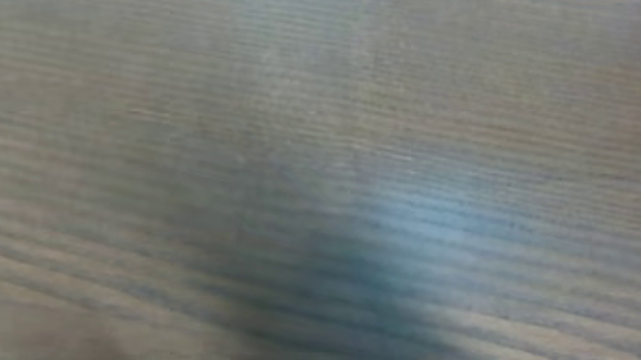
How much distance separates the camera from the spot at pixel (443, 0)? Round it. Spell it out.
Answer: twenty-eight centimetres
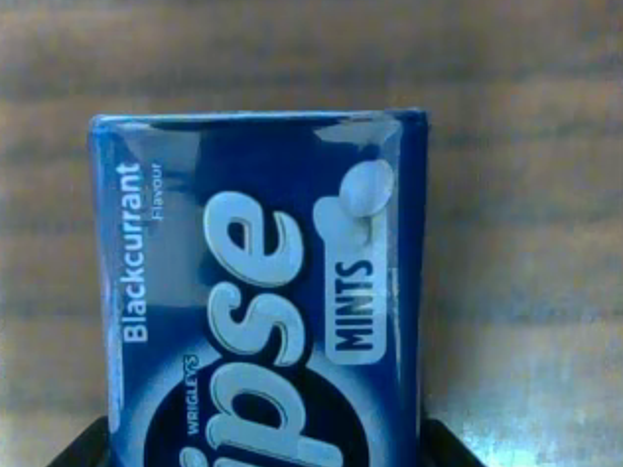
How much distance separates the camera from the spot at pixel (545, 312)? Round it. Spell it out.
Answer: ten centimetres
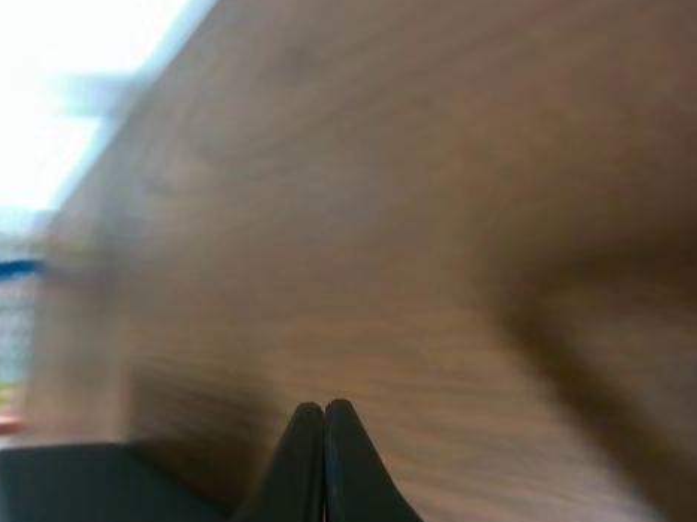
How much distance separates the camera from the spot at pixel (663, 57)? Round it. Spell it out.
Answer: ten centimetres
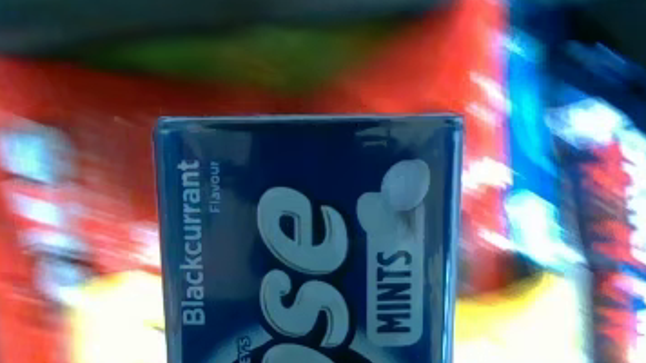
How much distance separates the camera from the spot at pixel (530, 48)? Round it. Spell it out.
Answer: seventeen centimetres
